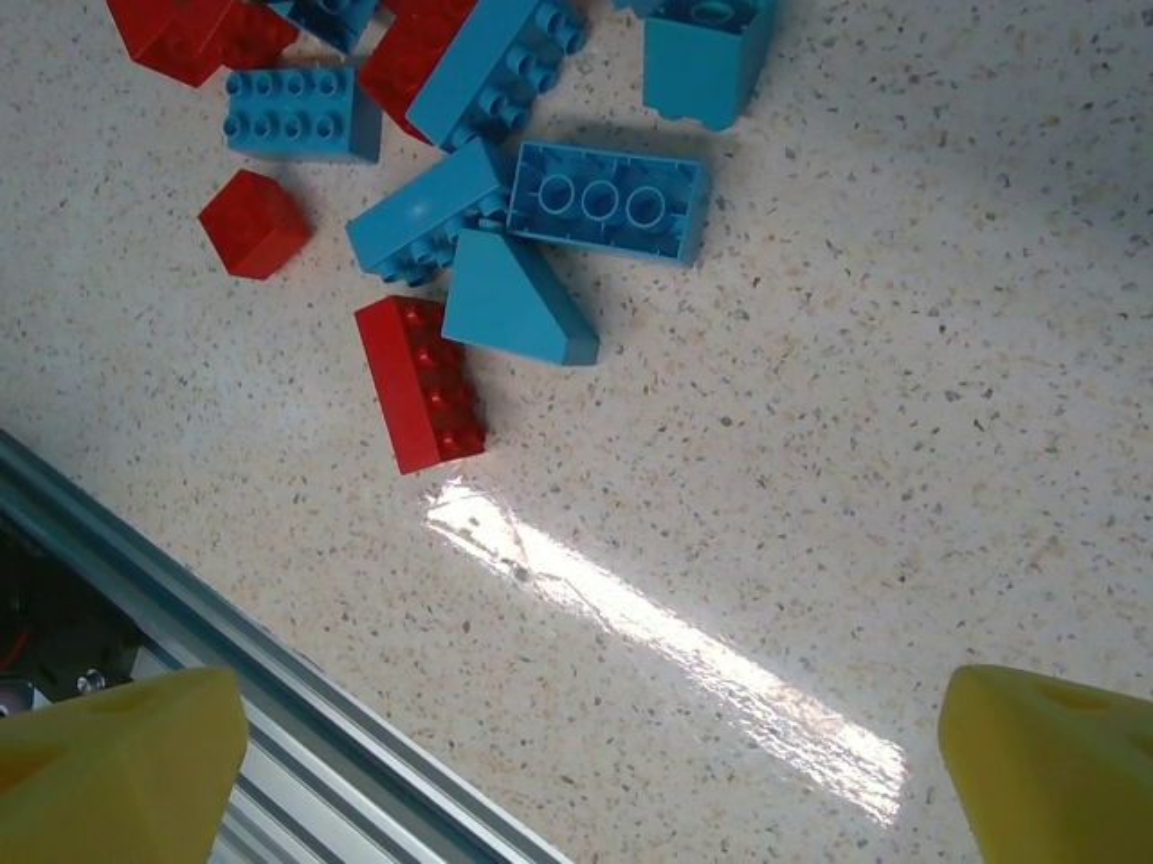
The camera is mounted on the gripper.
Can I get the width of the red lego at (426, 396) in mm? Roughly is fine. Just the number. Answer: 34
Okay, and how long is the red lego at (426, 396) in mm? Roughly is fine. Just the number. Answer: 62
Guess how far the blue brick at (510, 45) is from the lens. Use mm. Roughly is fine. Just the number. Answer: 231
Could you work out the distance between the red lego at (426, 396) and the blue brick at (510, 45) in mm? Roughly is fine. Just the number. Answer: 122
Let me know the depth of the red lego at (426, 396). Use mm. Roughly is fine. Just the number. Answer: 255
